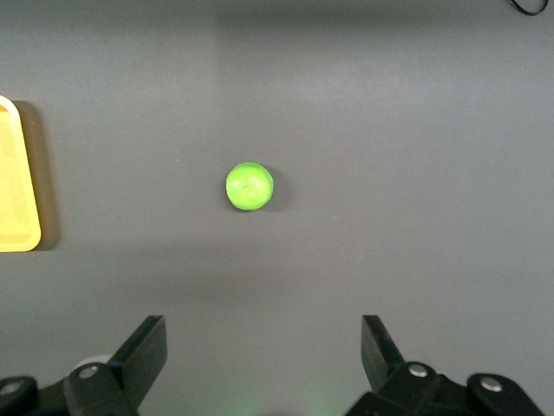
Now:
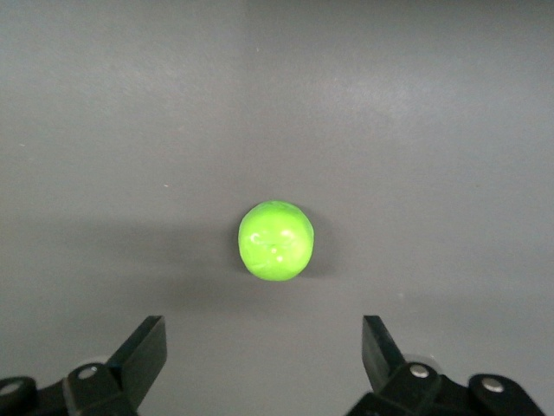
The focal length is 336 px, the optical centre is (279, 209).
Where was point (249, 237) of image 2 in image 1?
[232, 184]
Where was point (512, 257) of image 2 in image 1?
[403, 186]
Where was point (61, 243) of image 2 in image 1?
[113, 204]
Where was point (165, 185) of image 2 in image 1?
[177, 159]
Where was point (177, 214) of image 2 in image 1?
[186, 177]
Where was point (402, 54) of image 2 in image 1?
[317, 63]
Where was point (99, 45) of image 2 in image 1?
[128, 74]
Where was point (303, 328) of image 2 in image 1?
[274, 245]
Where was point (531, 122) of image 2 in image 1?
[403, 98]
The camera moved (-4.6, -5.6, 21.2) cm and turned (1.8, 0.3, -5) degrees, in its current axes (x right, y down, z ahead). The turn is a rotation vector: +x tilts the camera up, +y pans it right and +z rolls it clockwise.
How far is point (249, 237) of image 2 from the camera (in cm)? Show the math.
Match in image 1: (232, 184)
Lens distortion: small
With the camera's turn undone = (232, 184) rotated by (-1.8, -0.3, 5) degrees = (232, 190)
Parallax in y = 190 - 237 = -47 px
Pixels from centre = 190 - 209 = -19 px
Depth = (focal length × move down - pixels from centre × move ahead) / parallax = (336 × (-5.6) - (-19) × 21.2) / (-47) = (-1881.6 - (-402.8)) / (-47) = -1478.8 / (-47) = 31.5 cm
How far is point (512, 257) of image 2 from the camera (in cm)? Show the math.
Match in image 1: (403, 186)
Lens distortion: small
With the camera's turn undone = (403, 186) rotated by (-1.8, -0.3, 5) degrees = (402, 207)
Parallax in x = 402 - 512 = -110 px
Pixels from centre = 402 - 279 = 123 px
Depth = (focal length × move right - pixels from centre × move ahead) / parallax = (336 × (-4.6) - 123 × 21.2) / (-110) = (-1545.6 - 2607.6) / (-110) = -4153.2 / (-110) = 37.8 cm
